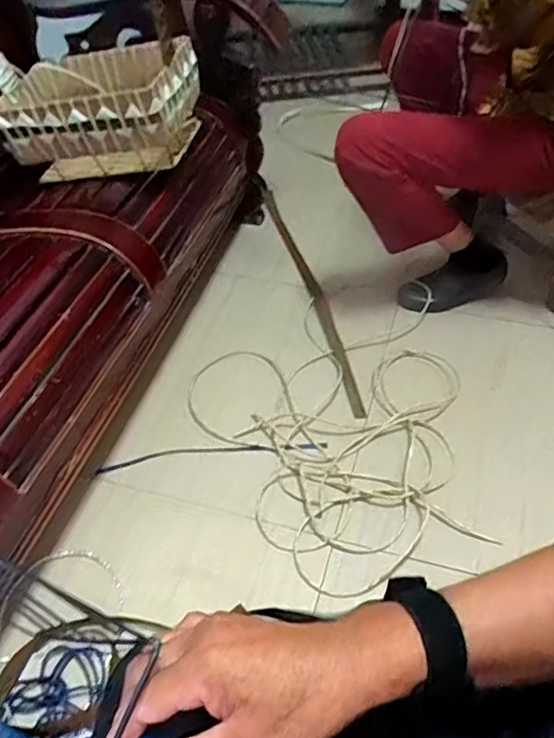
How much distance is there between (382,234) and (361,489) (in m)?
0.543

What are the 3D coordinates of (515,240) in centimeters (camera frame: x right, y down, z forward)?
(53.7, -28.8, 132.0)

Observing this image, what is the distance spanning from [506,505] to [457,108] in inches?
34.42

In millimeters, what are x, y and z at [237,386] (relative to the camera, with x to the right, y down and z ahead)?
(-81, 37, 1234)

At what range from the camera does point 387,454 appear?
41.53 inches

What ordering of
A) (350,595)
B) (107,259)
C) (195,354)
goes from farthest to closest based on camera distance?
1. (195,354)
2. (107,259)
3. (350,595)

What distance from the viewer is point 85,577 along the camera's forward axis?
91.6 centimetres

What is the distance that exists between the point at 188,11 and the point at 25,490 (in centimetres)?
104.4

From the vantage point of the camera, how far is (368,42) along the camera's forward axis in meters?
2.084

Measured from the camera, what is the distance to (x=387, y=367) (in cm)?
122.0

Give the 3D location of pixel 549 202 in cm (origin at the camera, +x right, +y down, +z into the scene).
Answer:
(55.7, -34.0, 119.7)

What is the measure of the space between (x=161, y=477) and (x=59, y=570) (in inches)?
8.71

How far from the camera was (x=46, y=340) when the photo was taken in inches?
35.80

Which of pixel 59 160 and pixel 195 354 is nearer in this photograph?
pixel 59 160

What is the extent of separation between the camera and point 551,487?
1.003 metres

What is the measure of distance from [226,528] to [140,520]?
0.475 ft

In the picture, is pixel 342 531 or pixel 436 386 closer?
pixel 342 531

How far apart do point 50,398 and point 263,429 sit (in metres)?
0.393

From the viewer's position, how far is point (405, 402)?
1.190m

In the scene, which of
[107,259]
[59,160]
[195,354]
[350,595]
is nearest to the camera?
[350,595]

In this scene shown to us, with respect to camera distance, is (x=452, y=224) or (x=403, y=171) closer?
(x=403, y=171)

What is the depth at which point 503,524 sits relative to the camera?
962 millimetres

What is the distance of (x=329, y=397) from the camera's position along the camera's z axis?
1.159 meters
